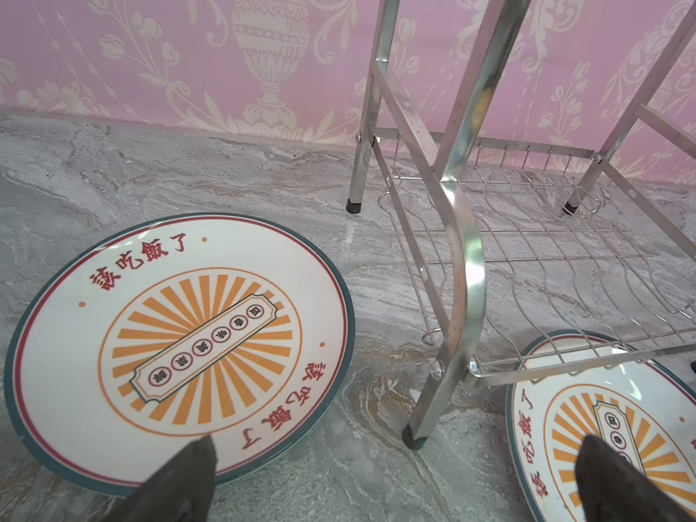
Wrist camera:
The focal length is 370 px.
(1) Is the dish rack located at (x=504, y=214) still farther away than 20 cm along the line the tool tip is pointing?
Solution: yes
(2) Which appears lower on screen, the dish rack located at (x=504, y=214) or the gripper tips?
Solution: the gripper tips
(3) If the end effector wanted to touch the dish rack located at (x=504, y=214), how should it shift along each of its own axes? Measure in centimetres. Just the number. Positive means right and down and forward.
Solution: (14.0, 9.4, 37.8)
